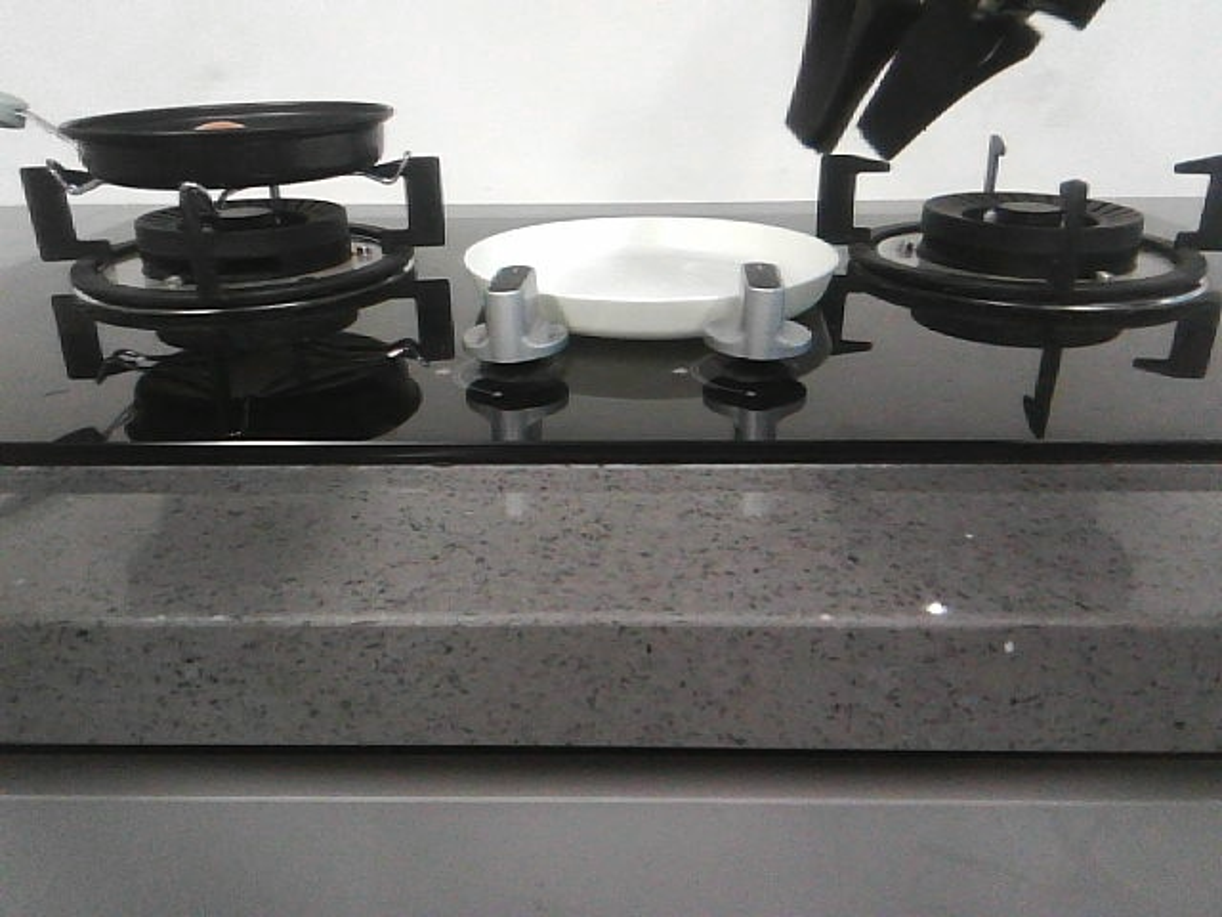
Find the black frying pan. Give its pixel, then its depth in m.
(210, 144), 0.433 m
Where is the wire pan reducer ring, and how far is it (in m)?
(400, 170), 0.517 m
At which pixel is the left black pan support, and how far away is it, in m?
(50, 188), 0.501 m
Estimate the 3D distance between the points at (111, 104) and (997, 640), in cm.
80.5
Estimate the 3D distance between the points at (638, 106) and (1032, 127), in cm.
31.9
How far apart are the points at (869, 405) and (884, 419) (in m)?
0.02
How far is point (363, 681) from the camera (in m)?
0.24
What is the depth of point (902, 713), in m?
0.24
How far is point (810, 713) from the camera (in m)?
0.24
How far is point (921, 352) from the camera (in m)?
0.83
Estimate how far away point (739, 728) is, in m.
0.24
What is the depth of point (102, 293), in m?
0.47
